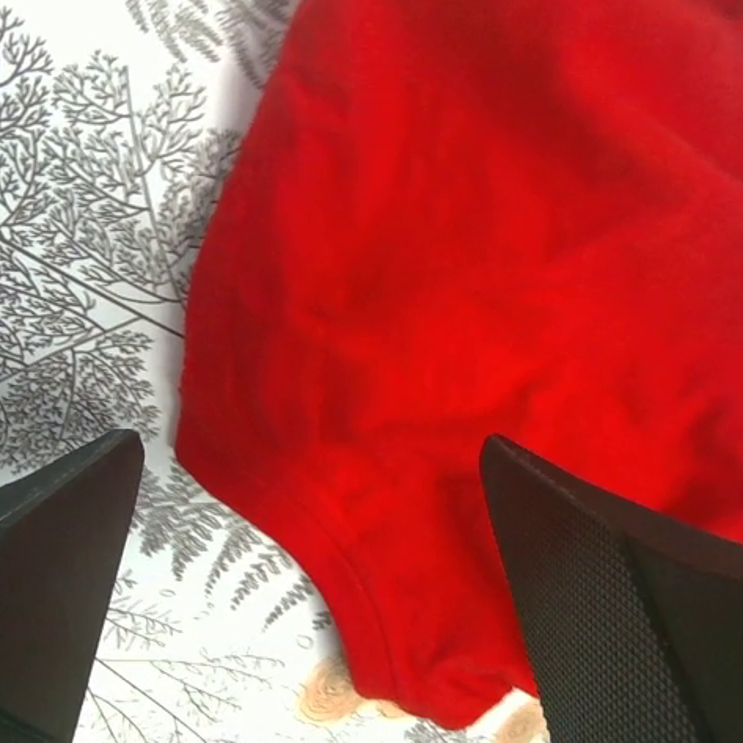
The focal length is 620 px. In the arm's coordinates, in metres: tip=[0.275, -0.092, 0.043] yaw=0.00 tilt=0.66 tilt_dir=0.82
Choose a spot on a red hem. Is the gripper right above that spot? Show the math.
Red hem: pixel (435, 618)
Where the gripper would land: (271, 411)
Gap right in the image ≈ 0.060 m
Gap up in the image ≈ -0.096 m
Image right, in the arm's axes = (cos(yaw), sin(yaw)) = (cos(0.00), sin(0.00)) = (1.000, 0.000)
Image up, in the arm's axes = (-sin(yaw), cos(yaw)) = (0.000, 1.000)
Move = gap right × image right + gap up × image up = 0.060 × (1.000, 0.000) + (-0.096) × (0.000, 1.000) = (0.060, -0.096) m
Goal = tip + move = (0.275, -0.092) + (0.060, -0.096) = (0.335, -0.188) m
Distance to move = √(0.060² + (-0.096)²) = 0.113 m
Lined up (within 0.02 m)? 0.113 ≥ 0.02, so no
